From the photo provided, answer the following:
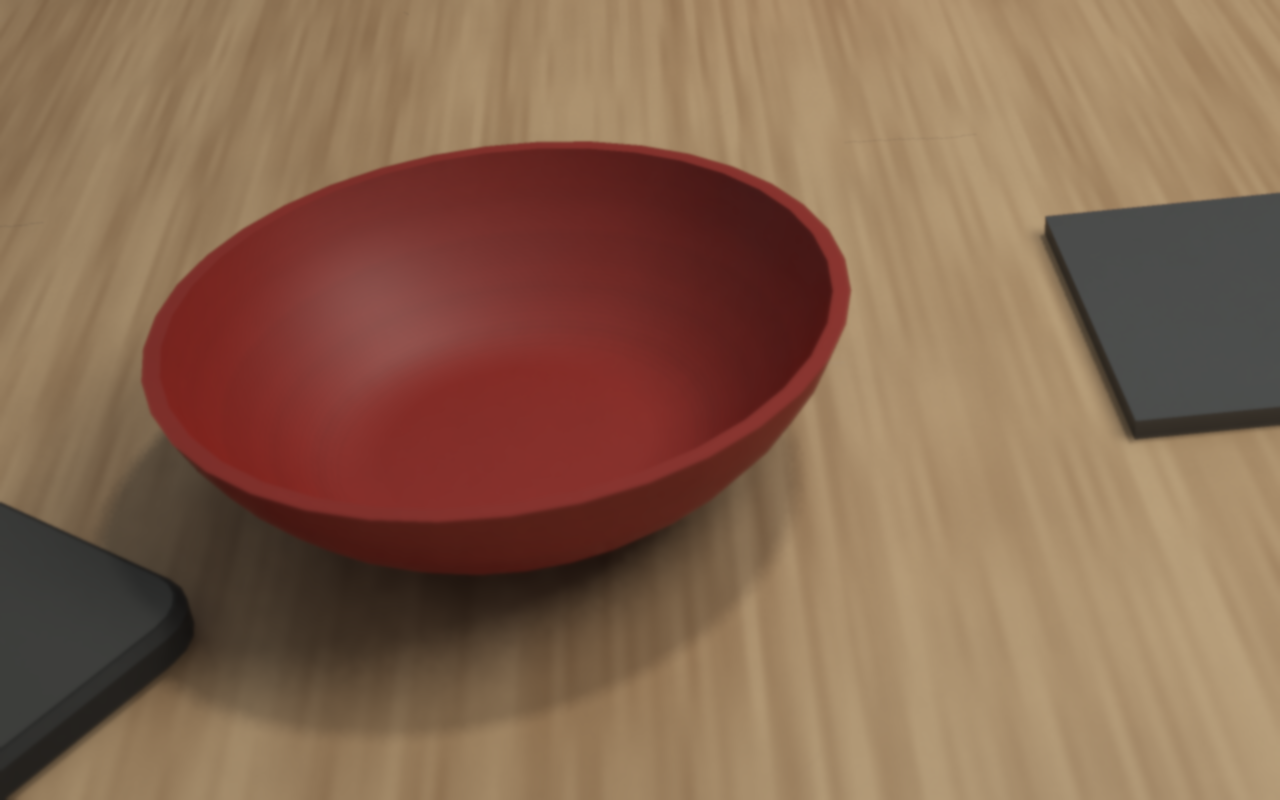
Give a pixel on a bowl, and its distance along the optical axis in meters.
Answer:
(499, 352), 0.367 meters

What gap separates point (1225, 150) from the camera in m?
0.414

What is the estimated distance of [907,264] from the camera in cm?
38.8

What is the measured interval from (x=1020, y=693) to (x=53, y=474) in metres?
0.179

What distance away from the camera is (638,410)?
347 millimetres

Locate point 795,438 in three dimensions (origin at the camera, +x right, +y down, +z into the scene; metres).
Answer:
(0.027, 0.007, 0.343)

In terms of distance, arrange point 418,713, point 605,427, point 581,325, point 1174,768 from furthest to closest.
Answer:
point 581,325 > point 605,427 > point 418,713 > point 1174,768

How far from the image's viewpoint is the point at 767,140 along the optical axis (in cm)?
43.8

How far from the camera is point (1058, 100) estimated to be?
0.441m

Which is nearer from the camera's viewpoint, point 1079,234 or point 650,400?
point 650,400

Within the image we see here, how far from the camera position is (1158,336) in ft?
1.152

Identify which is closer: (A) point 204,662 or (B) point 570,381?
(A) point 204,662

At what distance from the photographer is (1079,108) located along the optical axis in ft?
1.433

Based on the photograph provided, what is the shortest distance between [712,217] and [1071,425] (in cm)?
7.5

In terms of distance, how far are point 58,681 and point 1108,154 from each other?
0.244 meters

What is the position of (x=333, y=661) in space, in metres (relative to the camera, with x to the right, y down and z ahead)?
(-0.048, 0.041, 0.305)

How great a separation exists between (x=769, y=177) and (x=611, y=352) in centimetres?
7.9

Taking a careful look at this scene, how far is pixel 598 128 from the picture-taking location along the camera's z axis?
45.1 centimetres
